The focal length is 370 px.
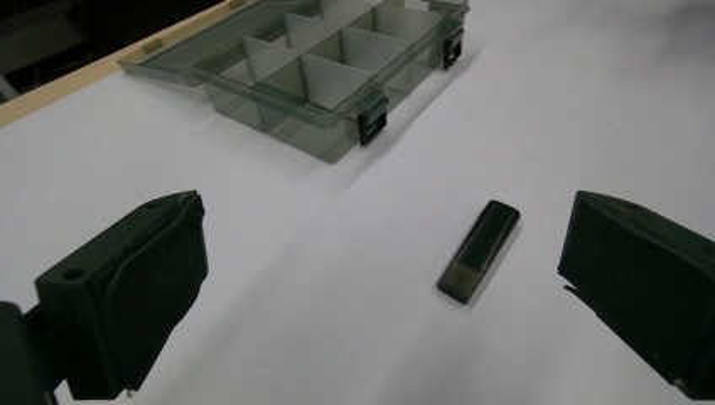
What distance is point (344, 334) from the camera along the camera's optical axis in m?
0.17

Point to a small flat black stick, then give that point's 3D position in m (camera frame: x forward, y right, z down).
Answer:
(479, 248), at (0.184, 0.062, 0.023)

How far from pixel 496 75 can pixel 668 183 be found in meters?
0.15

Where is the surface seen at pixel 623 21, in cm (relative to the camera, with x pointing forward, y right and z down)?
(34.8, 25.5, -17.4)

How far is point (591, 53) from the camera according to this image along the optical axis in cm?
31.5

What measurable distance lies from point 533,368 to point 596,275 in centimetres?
10.4

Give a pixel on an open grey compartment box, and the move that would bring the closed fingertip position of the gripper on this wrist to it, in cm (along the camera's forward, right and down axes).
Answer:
(321, 71), offset (14.6, -3.5, -9.4)

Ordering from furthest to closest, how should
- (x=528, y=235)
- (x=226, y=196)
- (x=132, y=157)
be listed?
(x=132, y=157), (x=226, y=196), (x=528, y=235)

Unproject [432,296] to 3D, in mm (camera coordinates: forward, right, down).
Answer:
(177, 36, 45)

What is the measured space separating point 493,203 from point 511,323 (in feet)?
0.21

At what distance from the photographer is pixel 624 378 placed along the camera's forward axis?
0.15 m

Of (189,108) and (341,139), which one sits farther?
(189,108)

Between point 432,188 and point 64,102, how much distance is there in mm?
329

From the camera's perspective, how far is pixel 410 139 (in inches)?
10.04

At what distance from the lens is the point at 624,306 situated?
6.4cm

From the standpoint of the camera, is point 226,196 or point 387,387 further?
point 226,196

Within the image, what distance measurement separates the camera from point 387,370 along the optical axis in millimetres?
155

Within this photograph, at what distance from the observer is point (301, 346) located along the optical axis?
0.16 meters

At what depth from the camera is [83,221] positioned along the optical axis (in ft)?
0.73
